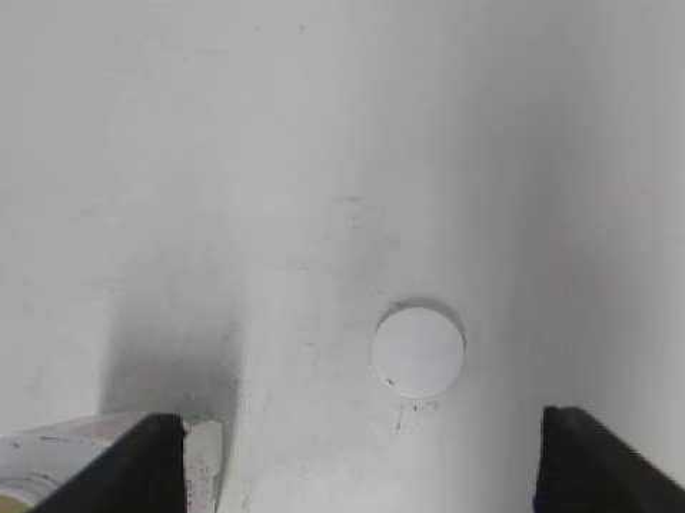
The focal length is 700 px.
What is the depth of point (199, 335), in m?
0.308
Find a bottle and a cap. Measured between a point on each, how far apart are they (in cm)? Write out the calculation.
Bottle: at (16, 479), depth ≈ 20.3 cm
Cap: at (419, 350), depth ≈ 29.7 cm
Difference in the image plane ≈ 12.7 cm
Depth difference = 29.7 - 20.3 = 9.4 cm
Straight-line distance = sqrt(difference in the image plane^2 + depth difference^2) = sqrt(12.7^2 + 9.4^2) = 15.8 cm
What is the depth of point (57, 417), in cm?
31.4
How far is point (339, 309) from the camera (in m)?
0.302
